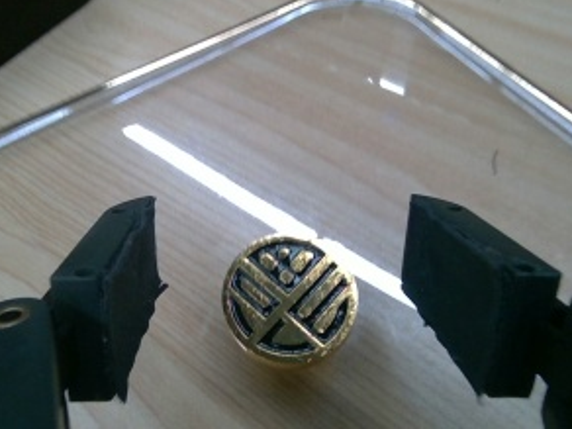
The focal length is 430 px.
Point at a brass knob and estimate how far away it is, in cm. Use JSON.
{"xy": [290, 312], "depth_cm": 10.0}
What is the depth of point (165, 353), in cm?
12.8
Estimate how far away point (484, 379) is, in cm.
7.2
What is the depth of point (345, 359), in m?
0.123
